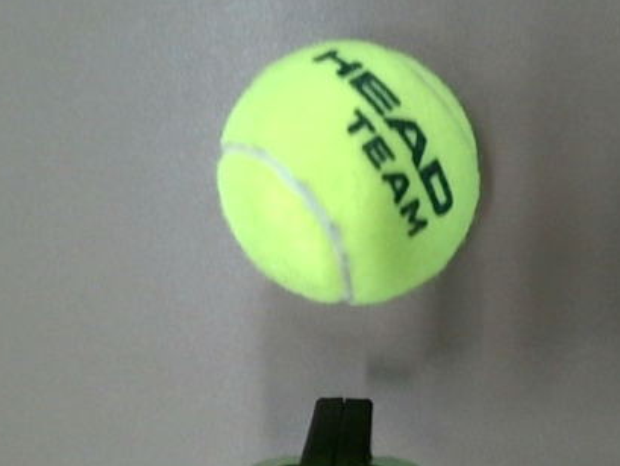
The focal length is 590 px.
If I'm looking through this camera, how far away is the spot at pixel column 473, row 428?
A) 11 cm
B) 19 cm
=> B
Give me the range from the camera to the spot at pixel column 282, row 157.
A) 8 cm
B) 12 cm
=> B
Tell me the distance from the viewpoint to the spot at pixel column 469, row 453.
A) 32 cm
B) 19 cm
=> B
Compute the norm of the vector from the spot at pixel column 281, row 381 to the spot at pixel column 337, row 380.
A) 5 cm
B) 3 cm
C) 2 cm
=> C
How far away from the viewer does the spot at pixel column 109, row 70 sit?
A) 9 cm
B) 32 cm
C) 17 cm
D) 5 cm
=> C
